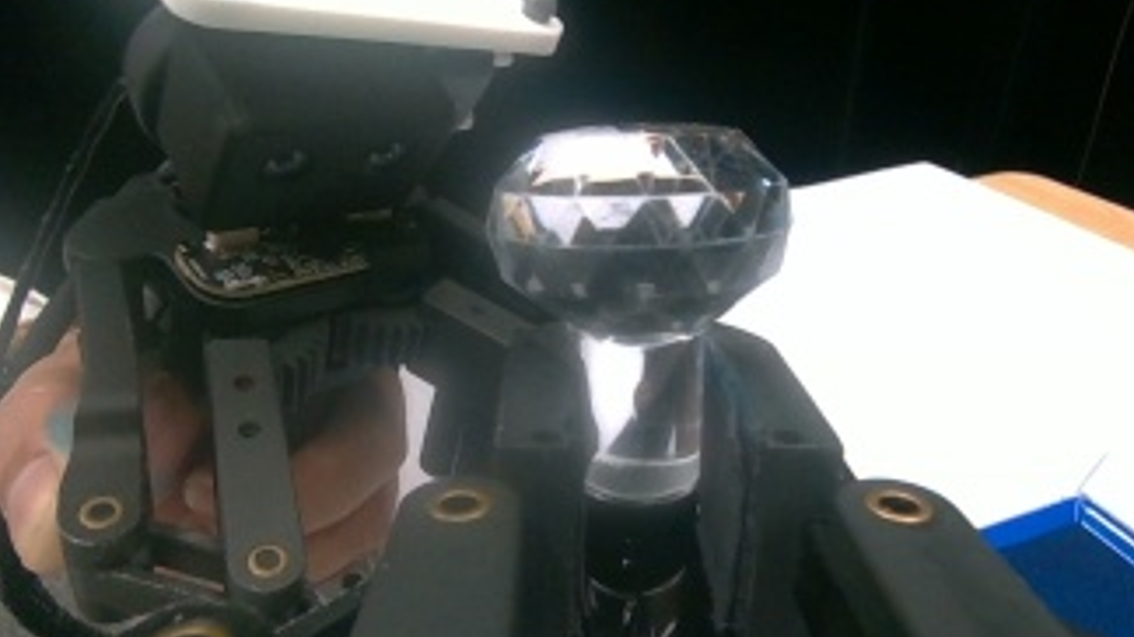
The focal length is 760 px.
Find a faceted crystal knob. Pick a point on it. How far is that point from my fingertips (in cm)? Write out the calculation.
Where the fingertips would meet: pixel (632, 411), depth ≈ 11.2 cm
Faceted crystal knob: pixel (638, 222), depth ≈ 7.8 cm
Forward = object depth - fingertip depth = 7.8 - 11.2 = -3.4 cm
Right of the fingertips ≈ -0.2 cm
Down from the fingertips ≈ -2.1 cm
Distance = √(forward² + right² + down²) = √((-3.4)² + (-0.2)² + (-2.1)²) = 4.0 cm
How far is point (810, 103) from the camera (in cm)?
127.5
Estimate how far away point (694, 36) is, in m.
1.12
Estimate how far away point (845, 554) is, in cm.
6.7
